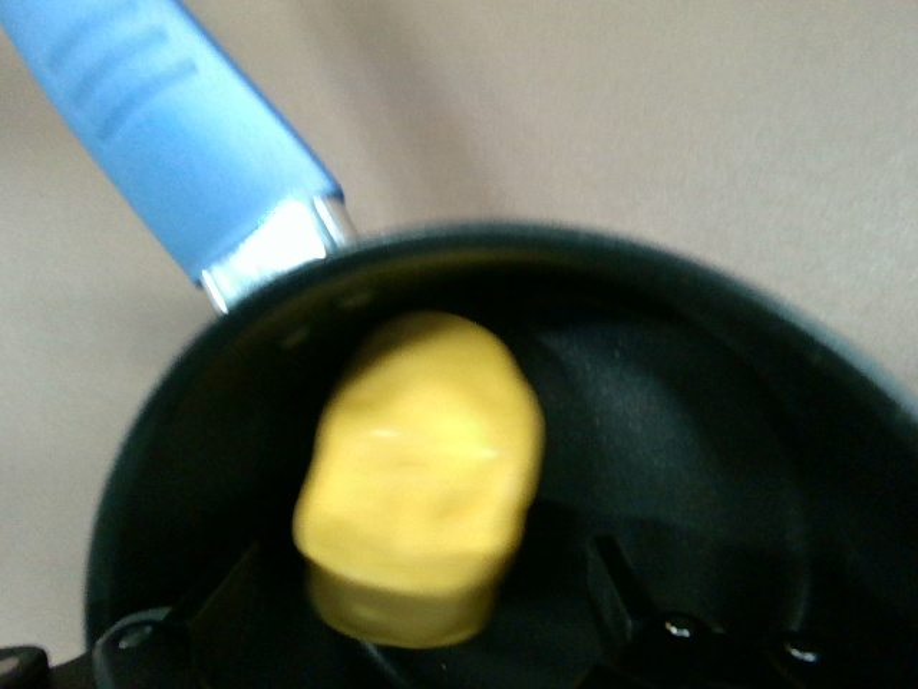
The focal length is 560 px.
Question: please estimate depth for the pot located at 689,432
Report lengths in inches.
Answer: Maybe 6.1 in.

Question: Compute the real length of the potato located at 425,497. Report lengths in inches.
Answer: Maybe 3.0 in.

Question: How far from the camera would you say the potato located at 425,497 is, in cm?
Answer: About 11.5 cm from the camera.

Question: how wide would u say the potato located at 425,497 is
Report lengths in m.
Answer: Something like 0.048 m.

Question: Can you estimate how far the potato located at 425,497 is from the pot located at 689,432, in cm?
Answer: Roughly 8.2 cm.

